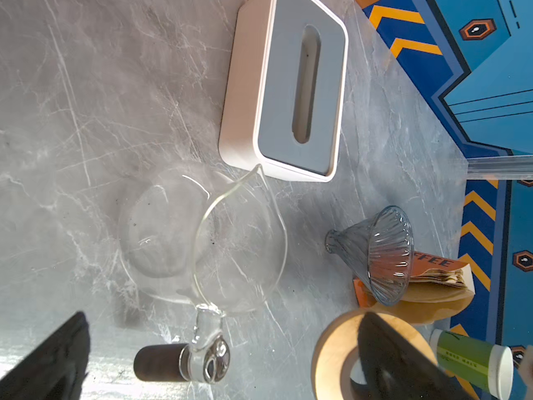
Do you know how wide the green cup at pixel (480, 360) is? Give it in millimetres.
Around 77 mm.
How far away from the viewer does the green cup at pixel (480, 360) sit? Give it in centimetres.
Around 51.3 cm.
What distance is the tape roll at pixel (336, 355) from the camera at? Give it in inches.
Around 8.7 in.
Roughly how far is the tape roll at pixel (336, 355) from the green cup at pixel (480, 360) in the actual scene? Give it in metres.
Around 0.515 m.
